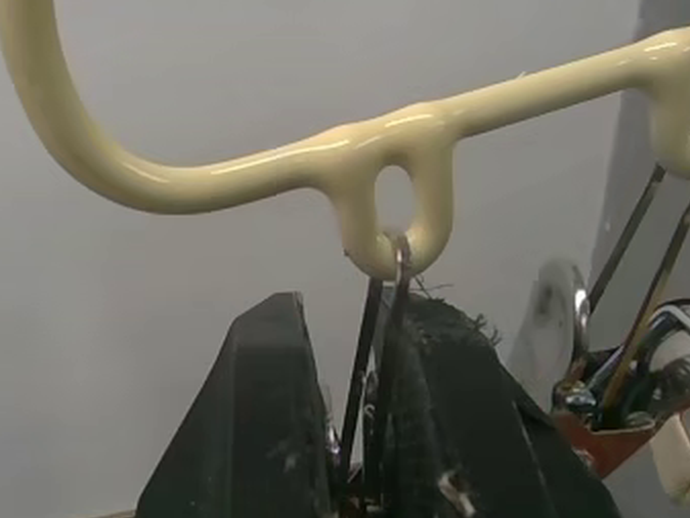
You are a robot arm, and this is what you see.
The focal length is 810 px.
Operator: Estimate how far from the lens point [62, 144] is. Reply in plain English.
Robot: Along the camera's viewing axis, point [62, 144] is 7.6 cm out.
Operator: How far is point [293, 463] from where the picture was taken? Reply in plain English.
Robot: The estimated depth of point [293, 463] from the camera is 6.8 cm.
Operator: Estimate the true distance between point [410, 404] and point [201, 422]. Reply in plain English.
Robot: From point [410, 404] to point [201, 422] it is 2.0 cm.
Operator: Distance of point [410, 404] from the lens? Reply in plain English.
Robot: The z-distance from the camera to point [410, 404] is 7.8 cm.
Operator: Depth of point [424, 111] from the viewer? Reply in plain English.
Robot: The distance from the camera to point [424, 111] is 9.8 cm.
